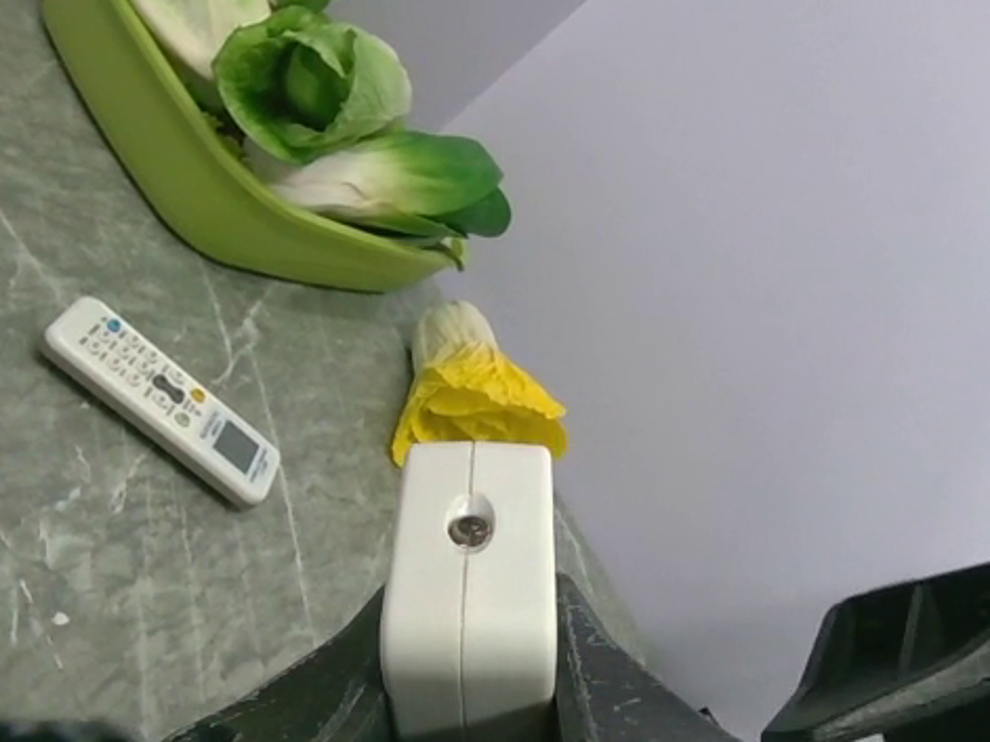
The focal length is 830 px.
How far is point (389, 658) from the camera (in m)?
0.088
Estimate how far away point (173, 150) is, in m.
0.505
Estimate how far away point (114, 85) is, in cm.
51.2
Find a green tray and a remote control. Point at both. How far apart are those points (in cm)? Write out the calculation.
Green tray: pixel (202, 192), depth ≈ 51.3 cm
Remote control: pixel (91, 339), depth ≈ 39.7 cm
Gap across the image ≈ 11.4 cm
Depth gap = 51.3 − 39.7 = 11.6 cm
Straight-line distance = √(gap across the image² + depth gap²) = √(11.4² + 11.6²) = 16.3 cm
